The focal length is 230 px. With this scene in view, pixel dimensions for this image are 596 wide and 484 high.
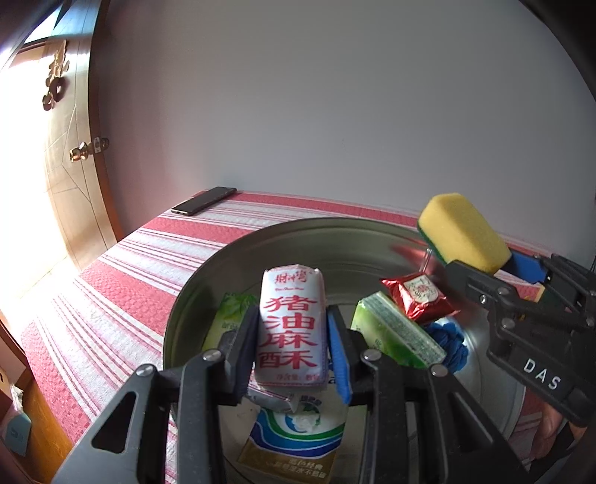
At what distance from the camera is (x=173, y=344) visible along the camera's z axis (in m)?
0.12

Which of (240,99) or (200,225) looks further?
(240,99)

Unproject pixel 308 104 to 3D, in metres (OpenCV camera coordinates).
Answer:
(0.035, -0.313, 0.399)

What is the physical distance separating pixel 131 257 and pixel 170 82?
1.667 ft

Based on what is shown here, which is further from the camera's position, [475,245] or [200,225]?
[200,225]

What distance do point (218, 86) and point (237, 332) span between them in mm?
569

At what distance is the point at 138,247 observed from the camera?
328 millimetres

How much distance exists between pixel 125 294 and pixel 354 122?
1.612 feet

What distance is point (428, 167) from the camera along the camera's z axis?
15.32 inches

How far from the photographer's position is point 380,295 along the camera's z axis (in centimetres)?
15.4

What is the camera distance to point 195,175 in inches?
22.58

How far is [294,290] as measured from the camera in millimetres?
117

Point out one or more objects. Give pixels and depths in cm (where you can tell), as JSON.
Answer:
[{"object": "round metal basin", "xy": [298, 233], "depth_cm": 24.3}, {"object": "dark phone", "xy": [204, 201], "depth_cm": 46.6}, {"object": "red foil packet", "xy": [419, 296], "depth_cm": 18.5}, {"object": "wooden door", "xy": [71, 156]}, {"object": "blue-green swirl", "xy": [298, 432], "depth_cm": 9.7}]

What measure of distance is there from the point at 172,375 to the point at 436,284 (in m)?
0.25

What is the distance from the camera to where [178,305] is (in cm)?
13.7

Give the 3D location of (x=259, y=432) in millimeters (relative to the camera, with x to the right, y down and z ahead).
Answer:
(-18, 99, 98)

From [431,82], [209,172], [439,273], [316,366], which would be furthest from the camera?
[209,172]

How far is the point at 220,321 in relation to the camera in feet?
0.55
